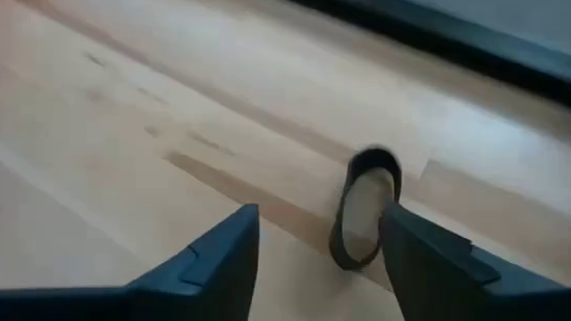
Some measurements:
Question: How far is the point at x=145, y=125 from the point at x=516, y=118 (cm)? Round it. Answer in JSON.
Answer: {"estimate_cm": 21}

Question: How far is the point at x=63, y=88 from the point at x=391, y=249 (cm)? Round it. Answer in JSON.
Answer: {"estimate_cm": 21}

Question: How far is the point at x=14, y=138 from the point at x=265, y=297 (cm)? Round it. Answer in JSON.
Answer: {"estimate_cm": 16}

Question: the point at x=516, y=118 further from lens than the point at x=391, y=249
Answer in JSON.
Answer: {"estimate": true}

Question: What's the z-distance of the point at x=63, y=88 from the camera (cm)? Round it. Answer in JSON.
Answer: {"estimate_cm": 20}

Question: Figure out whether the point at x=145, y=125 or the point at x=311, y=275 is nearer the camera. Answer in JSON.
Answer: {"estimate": "point at x=311, y=275"}

